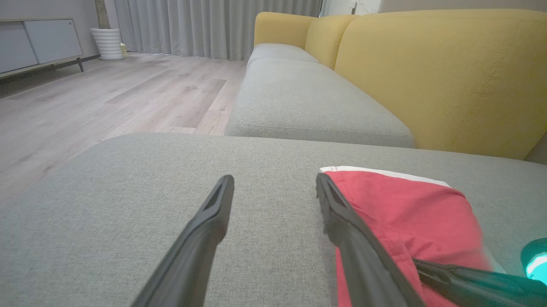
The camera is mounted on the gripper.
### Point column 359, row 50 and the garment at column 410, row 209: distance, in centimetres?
117

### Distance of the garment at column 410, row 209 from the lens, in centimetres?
20

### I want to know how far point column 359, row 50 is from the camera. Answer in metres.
1.11

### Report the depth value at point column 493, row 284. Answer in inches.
5

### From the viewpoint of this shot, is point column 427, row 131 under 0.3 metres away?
No

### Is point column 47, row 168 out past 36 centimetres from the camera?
Yes

